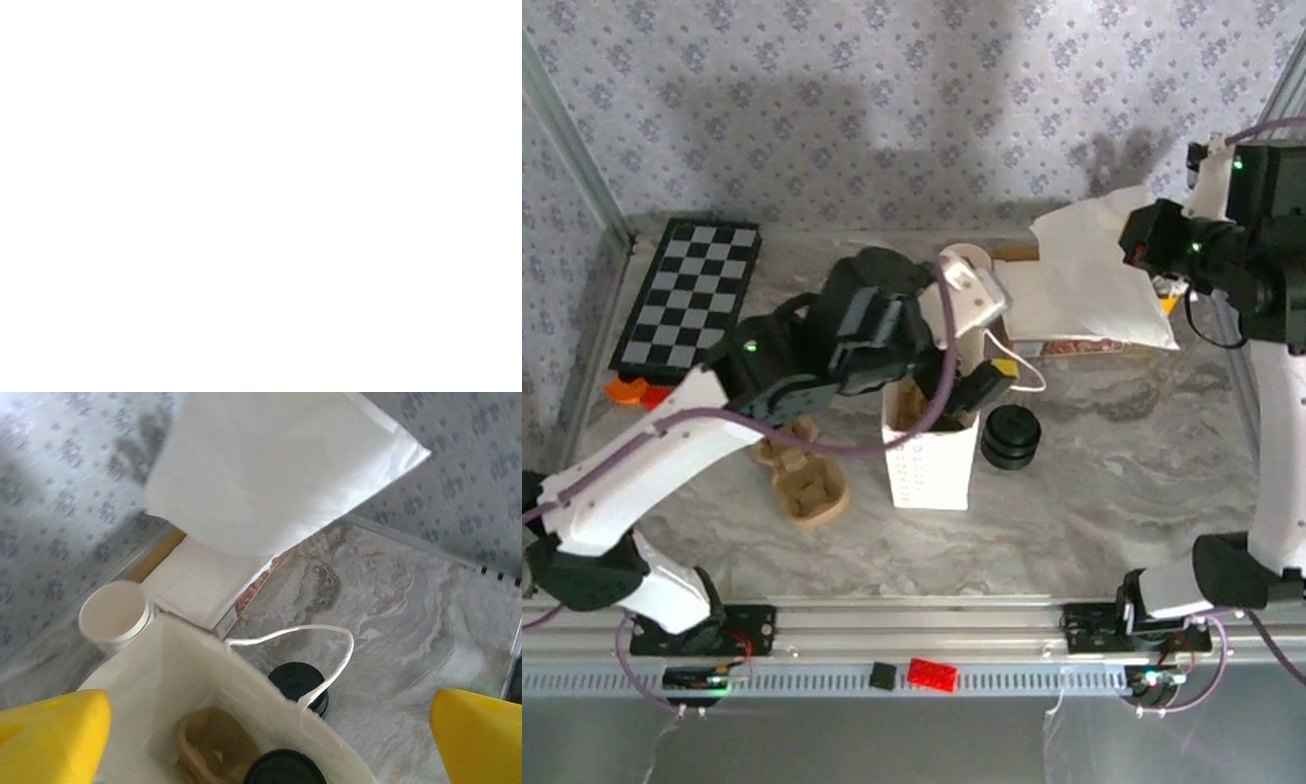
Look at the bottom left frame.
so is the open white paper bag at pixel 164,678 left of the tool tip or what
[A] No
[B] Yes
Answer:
B
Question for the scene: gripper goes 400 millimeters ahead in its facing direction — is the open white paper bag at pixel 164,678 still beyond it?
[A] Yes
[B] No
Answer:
B
